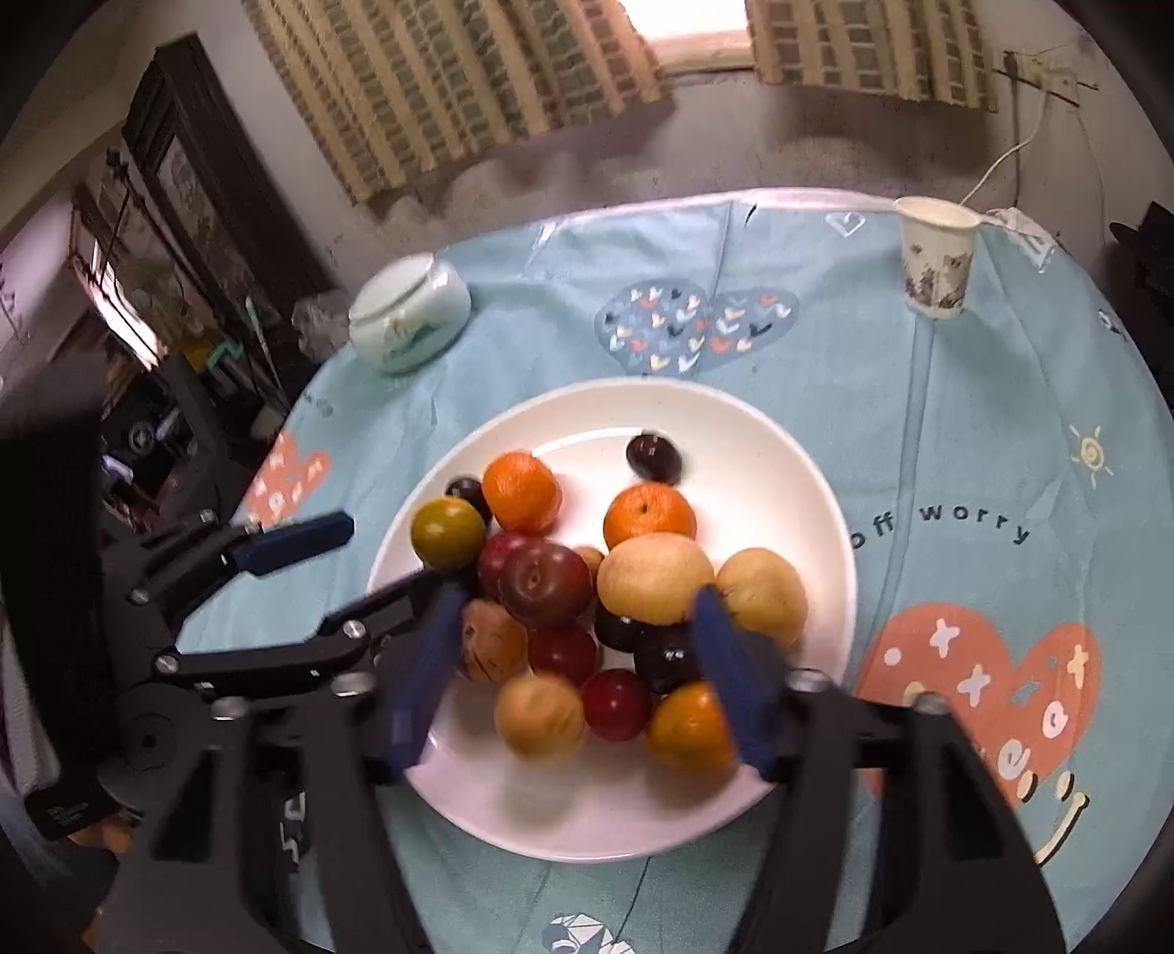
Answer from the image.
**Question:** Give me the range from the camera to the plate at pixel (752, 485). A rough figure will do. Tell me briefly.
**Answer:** The range from the camera to the plate at pixel (752, 485) is 0.22 metres.

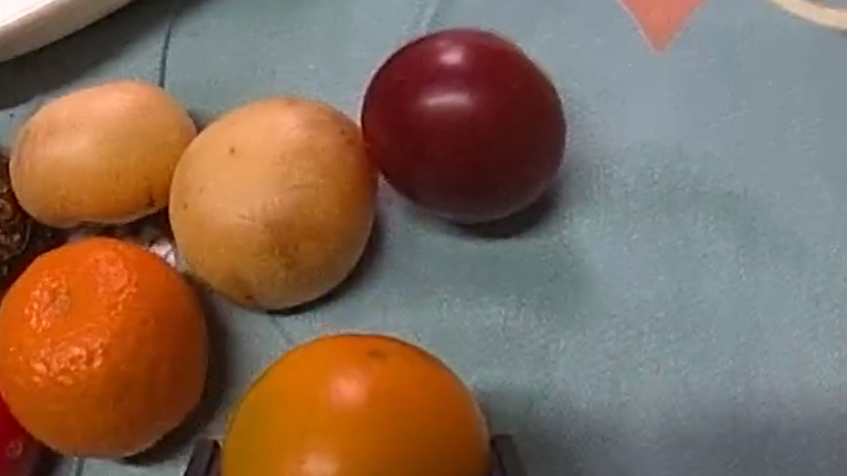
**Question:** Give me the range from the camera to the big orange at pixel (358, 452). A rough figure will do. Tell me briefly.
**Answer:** The range from the camera to the big orange at pixel (358, 452) is 0.10 metres.

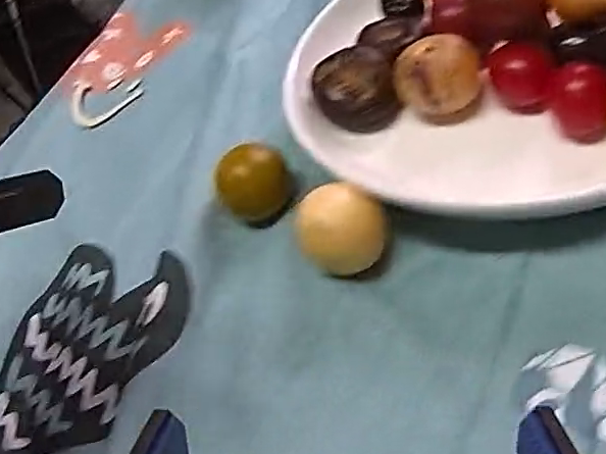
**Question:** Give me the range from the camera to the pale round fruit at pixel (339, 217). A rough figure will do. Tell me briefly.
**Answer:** The range from the camera to the pale round fruit at pixel (339, 217) is 0.25 metres.

